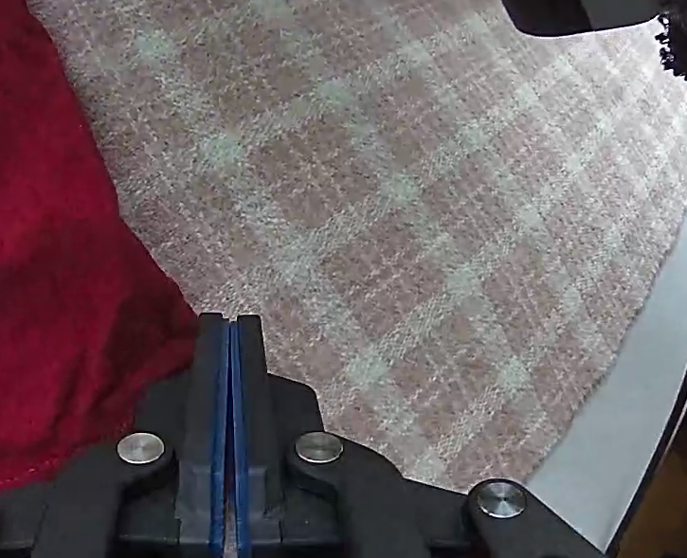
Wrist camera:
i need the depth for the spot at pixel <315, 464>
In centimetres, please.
8.0 cm

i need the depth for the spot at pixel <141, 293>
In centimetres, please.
13.6 cm

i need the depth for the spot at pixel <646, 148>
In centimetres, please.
29.7 cm

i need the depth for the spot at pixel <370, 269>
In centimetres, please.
18.1 cm

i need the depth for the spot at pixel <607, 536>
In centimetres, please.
21.3 cm

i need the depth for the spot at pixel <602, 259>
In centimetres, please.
24.5 cm

